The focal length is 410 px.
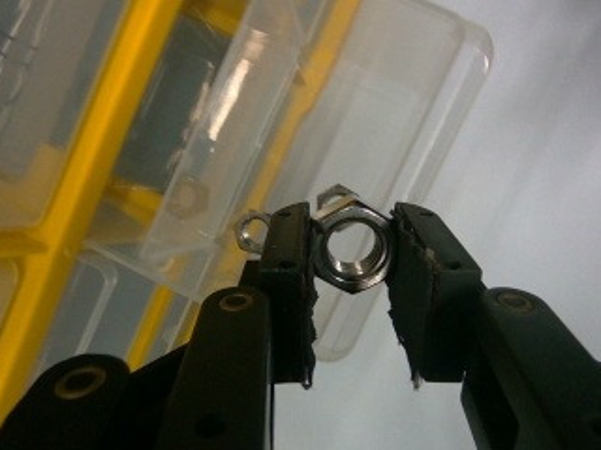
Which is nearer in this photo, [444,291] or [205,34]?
[444,291]

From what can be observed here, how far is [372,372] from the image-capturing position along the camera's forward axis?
0.33 m

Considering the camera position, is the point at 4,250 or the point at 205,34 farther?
the point at 205,34

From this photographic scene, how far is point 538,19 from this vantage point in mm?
300

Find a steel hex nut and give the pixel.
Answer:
[348, 246]

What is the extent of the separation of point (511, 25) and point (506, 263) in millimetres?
182

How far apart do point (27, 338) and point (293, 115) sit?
0.743 ft

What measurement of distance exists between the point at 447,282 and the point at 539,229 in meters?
0.28

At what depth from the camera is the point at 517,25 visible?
30.3cm

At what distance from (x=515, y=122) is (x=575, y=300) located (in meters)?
0.14

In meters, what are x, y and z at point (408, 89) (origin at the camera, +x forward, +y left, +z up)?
(0.316, -0.085, 0.106)

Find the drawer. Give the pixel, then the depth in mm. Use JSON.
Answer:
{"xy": [402, 113], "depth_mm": 317}

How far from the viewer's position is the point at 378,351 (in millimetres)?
324

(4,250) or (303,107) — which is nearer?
(4,250)

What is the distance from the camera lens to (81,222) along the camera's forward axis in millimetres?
132

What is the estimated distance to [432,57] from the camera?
0.31 metres

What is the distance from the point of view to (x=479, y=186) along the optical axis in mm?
310

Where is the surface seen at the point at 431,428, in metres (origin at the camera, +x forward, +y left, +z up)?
(0.319, -0.104, -0.162)

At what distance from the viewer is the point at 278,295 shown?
0.250 ft
